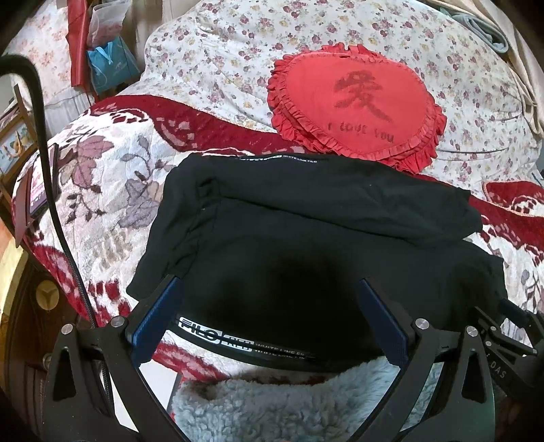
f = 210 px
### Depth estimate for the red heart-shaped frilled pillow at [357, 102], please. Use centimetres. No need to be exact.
34 cm

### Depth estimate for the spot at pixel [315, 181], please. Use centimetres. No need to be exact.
29 cm

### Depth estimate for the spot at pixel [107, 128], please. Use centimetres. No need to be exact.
32 cm

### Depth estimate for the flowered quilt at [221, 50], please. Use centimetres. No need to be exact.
47 cm

